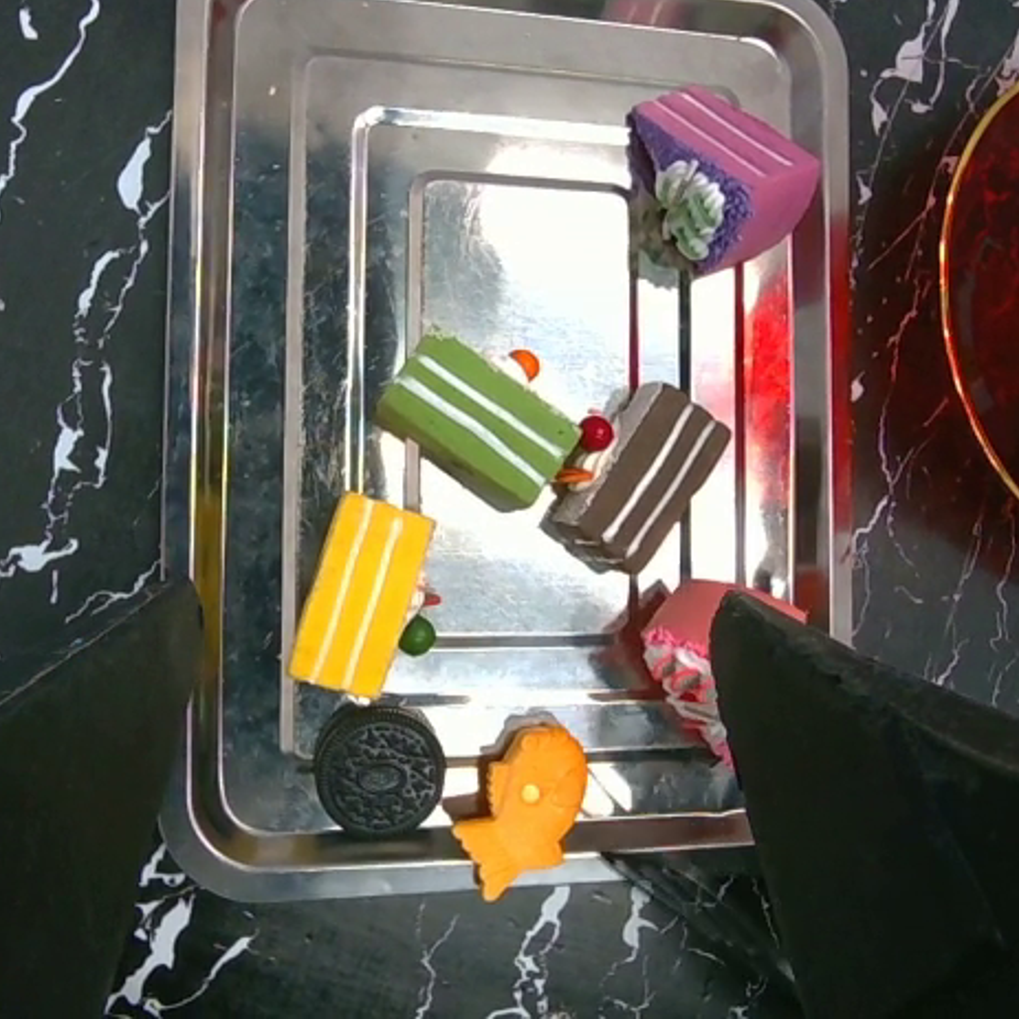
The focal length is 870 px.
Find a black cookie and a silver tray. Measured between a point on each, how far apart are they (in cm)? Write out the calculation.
Black cookie: at (377, 753), depth ≈ 29.8 cm
Silver tray: at (401, 128), depth ≈ 32.2 cm
Difference in the image plane ≈ 22.7 cm
Depth difference = 32.2 − 29.8 = 2.4 cm
Straight-line distance = √(difference in the image plane² + depth difference²) = √(22.7² + 2.4²) = 22.8 cm
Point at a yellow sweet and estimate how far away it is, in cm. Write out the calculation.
Pixel: (377, 540)
Edge pixels: (331, 688), (390, 505)
Span in pixels = √((390 − 331)² + (688 − 505)²) = 192 px
Real span ≈ 6.3 cm
Distance from the camera = focal length × real span / span in pixels = 870 × 6.3 / 192 = 28.5 cm
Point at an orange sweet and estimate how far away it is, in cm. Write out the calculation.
Pixel: (538, 778)
Edge pixels: (482, 884), (574, 739)
Span in pixels = √((574 − 482)² + (884 − 739)²) = 172 px
Real span ≈ 5.9 cm
Distance from the camera = focal length × real span / span in pixels = 870 × 5.9 / 172 = 29.8 cm
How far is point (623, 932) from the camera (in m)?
0.326
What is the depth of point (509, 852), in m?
0.298
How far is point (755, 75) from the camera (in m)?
0.346
